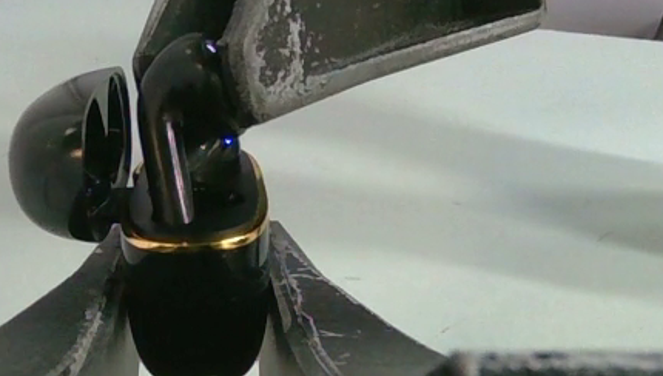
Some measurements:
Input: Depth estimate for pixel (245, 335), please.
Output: About 8.6 centimeters
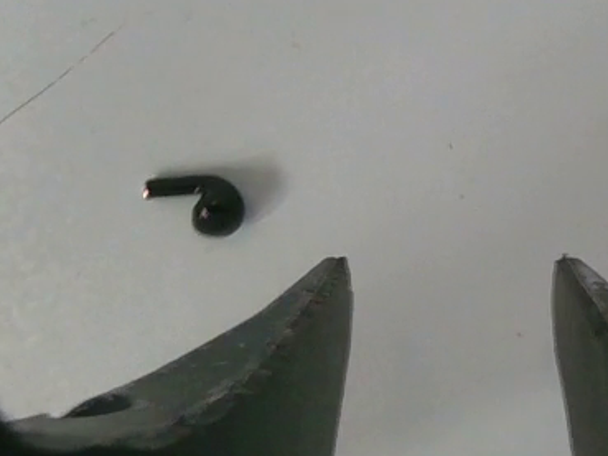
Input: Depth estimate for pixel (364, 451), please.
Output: About 24.8 centimeters
